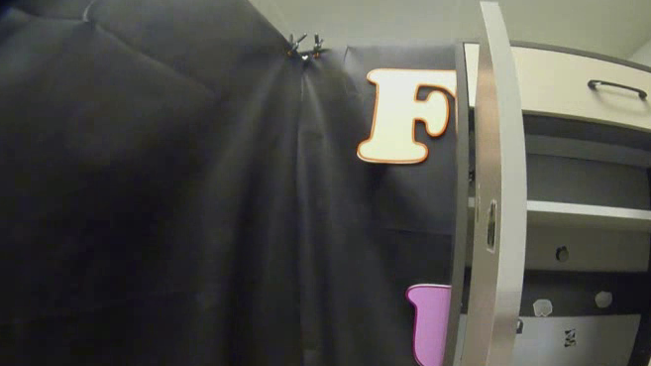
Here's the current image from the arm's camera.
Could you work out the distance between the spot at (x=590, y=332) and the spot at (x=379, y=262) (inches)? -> 21.7 in
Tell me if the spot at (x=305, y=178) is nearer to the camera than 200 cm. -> yes
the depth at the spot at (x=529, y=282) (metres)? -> 0.528 m
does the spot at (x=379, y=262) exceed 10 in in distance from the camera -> yes
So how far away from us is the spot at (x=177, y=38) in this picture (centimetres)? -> 44.3 cm
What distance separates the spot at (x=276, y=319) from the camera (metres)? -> 0.689 m
